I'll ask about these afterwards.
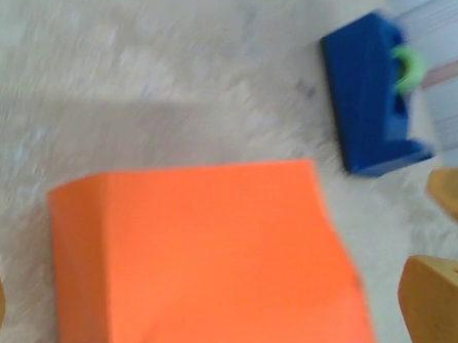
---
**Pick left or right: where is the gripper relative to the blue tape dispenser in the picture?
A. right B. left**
B

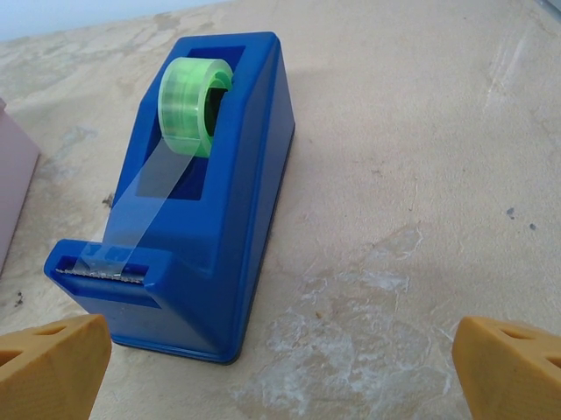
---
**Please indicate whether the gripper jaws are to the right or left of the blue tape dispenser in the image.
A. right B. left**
A

